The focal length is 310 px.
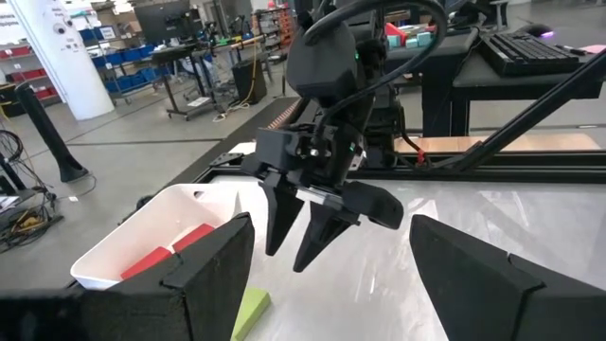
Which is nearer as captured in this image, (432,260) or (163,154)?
(432,260)

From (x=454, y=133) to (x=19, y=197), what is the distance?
337.1cm

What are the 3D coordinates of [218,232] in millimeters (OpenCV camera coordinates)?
(-25, 17, 88)

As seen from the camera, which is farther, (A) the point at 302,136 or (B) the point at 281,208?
(B) the point at 281,208

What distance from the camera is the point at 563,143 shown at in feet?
1.756

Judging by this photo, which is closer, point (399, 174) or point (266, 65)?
point (399, 174)

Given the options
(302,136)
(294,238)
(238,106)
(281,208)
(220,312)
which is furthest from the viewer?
(238,106)

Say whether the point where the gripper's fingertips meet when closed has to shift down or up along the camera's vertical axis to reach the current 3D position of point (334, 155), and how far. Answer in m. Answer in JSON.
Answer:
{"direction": "up", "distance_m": 0.036}

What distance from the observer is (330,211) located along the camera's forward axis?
0.292 meters

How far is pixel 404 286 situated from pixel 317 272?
0.107 m

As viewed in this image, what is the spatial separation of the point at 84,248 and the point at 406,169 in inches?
91.11

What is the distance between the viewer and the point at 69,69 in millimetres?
4633

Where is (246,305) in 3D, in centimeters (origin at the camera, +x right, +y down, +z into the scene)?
(-6.7, 15.1, 34.8)

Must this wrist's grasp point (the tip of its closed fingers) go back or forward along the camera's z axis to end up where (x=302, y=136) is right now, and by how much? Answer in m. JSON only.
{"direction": "forward", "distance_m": 0.150}

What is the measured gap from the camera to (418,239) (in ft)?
0.328

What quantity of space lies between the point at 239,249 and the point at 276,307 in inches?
11.88

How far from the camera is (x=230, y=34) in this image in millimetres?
4747

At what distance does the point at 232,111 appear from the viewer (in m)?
4.245

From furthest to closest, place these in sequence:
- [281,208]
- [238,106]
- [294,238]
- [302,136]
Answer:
[238,106]
[294,238]
[281,208]
[302,136]

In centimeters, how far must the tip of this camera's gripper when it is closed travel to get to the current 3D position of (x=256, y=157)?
18.7

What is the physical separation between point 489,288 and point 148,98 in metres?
6.446

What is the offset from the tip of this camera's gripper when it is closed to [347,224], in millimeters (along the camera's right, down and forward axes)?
(32, 33, 202)

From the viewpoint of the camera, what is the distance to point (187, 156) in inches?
123.05

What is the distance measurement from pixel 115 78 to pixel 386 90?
5980mm

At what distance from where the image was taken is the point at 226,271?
0.080 meters

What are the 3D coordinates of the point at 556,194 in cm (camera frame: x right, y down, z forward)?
(35.9, 3.1, 43.4)

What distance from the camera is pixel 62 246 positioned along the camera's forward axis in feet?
6.982
